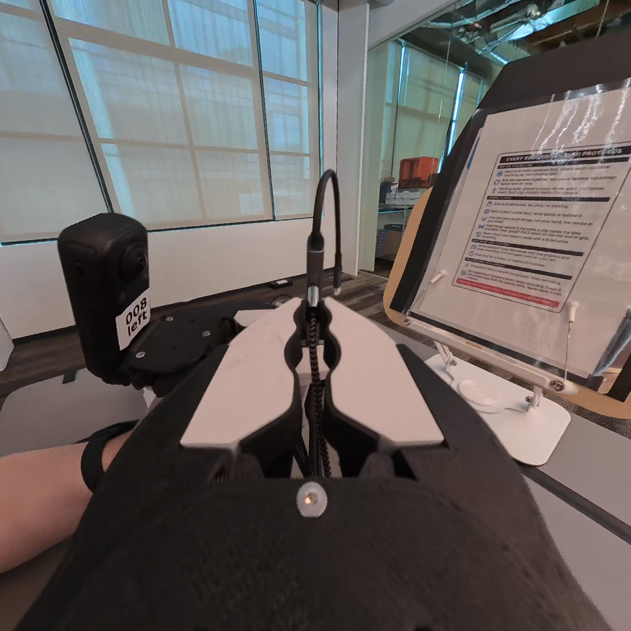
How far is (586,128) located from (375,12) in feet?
11.779

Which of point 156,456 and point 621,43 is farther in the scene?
point 621,43

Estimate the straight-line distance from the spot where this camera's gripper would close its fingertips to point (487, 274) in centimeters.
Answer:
31.8

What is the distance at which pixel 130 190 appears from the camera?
228.4 centimetres

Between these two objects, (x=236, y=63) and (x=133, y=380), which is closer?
(x=133, y=380)

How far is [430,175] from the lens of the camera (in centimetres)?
365.8

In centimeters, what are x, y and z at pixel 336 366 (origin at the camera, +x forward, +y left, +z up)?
(8.6, -0.7, -1.7)

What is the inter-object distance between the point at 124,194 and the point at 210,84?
1.256m

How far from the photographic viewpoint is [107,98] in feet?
6.655

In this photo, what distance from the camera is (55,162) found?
6.439 feet

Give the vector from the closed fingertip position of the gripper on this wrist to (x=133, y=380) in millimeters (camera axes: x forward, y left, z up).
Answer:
(22, 114, -48)

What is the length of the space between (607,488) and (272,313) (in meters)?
0.476

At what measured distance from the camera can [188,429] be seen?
0.067 meters

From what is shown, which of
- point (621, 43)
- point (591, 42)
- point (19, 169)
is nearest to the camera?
point (621, 43)

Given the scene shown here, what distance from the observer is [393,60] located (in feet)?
11.335

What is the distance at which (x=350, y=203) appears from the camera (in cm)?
333.6

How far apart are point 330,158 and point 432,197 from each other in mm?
3349

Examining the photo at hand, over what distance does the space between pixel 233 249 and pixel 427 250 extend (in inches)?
109.45

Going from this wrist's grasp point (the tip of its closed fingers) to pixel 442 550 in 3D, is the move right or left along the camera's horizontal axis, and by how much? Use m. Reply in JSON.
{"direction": "right", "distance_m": 0.022}

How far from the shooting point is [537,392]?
38.3 cm

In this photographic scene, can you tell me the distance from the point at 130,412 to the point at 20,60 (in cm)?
275.5

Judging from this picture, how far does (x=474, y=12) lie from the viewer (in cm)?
266.7

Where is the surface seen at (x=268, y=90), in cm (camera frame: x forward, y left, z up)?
(269.5, 47.7, 228.6)

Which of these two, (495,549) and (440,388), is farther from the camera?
(440,388)

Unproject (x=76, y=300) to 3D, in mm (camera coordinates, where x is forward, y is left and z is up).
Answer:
(149, 135, 8)

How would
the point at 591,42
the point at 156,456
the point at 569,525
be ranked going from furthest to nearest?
the point at 591,42
the point at 569,525
the point at 156,456

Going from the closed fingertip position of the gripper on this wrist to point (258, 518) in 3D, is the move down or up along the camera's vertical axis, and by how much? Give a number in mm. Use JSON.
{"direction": "down", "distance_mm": 44}
